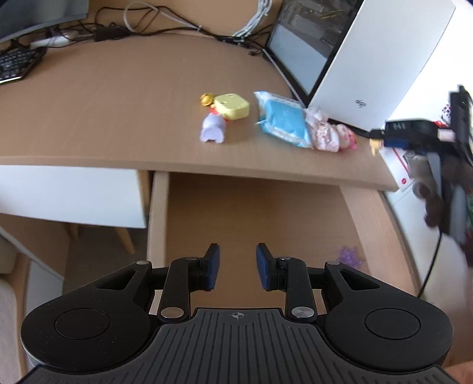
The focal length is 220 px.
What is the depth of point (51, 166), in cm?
20.2
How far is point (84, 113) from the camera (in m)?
0.241
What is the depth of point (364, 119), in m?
0.361
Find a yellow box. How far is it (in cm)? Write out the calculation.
Pixel: (230, 105)
Edge pixels: (214, 106), (249, 106)
Size in the image = 249 − 214 = 35 px
Actual size ≈ 4.6 cm
Distance from the camera = focal length × actual size / size in the image = 220 × 4.6 / 35 = 28.9 cm
